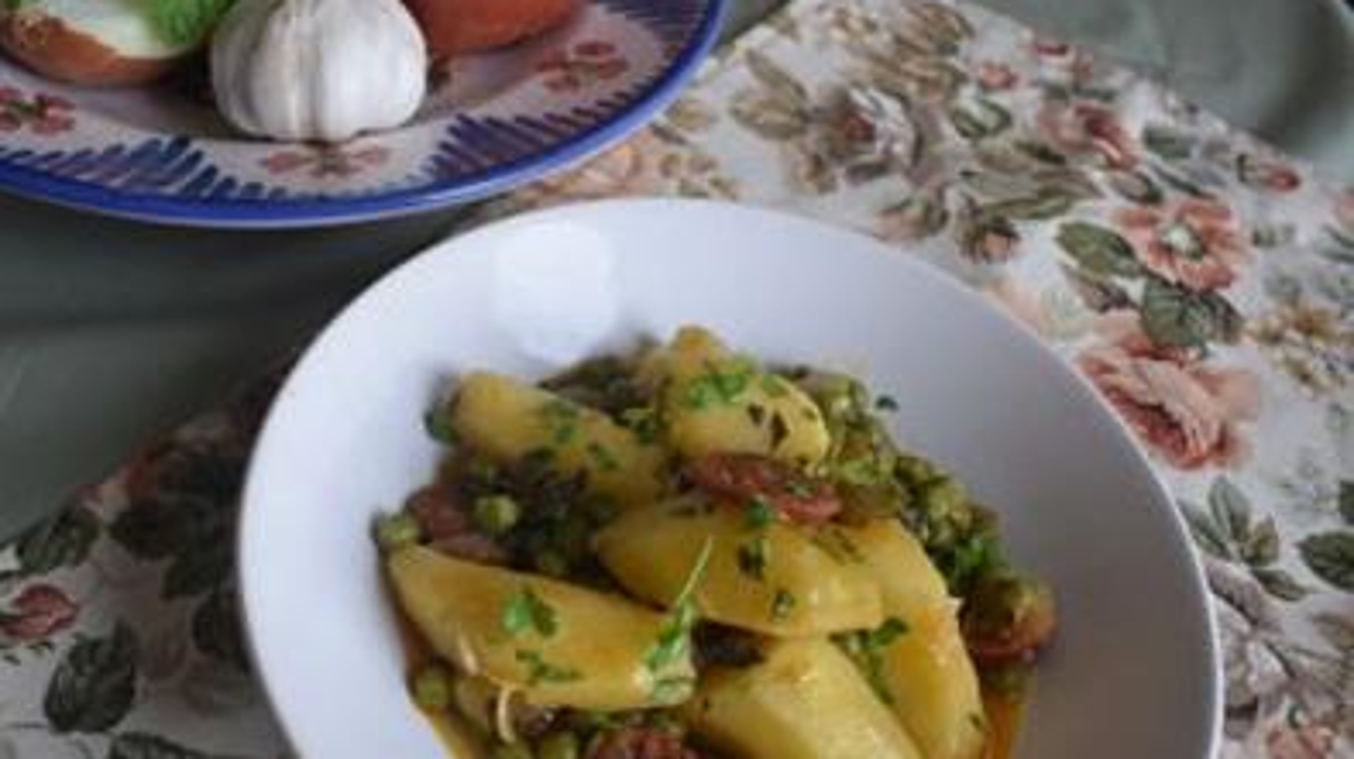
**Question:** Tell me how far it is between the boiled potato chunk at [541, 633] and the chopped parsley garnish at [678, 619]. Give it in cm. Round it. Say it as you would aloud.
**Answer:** three centimetres

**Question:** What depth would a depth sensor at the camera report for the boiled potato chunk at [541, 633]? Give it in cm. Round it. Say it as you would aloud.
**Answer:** fifty-seven centimetres

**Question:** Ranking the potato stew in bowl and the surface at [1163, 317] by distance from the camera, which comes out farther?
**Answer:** the surface at [1163, 317]

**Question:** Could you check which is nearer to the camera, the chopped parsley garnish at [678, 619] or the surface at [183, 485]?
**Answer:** the chopped parsley garnish at [678, 619]

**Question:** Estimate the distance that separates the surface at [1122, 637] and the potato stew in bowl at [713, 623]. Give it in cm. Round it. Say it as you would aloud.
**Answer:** ten centimetres

